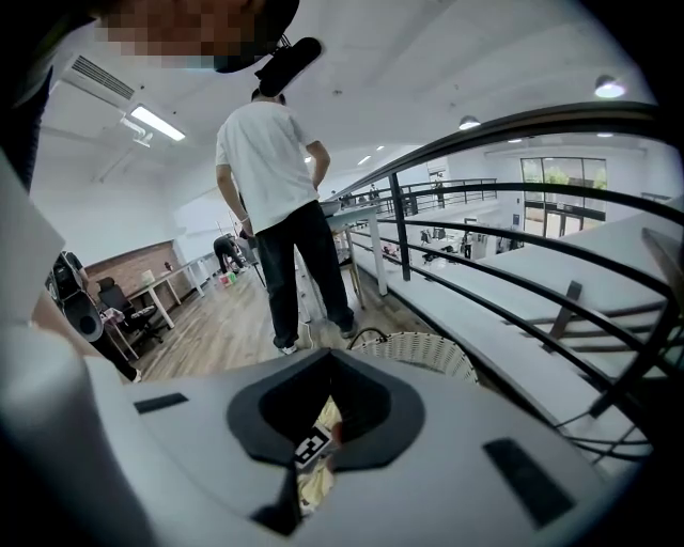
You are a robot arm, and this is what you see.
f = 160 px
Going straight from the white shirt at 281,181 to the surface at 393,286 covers 1.06 meters.
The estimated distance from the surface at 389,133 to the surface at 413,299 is 4.25 meters.
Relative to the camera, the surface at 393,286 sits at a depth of 1.24 meters.
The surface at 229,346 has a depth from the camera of 1.21 meters.
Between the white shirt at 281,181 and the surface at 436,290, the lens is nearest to the white shirt at 281,181.
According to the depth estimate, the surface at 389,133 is 3.12 meters from the camera.
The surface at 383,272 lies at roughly 1.24 meters from the camera.
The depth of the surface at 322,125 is 2.80 meters.
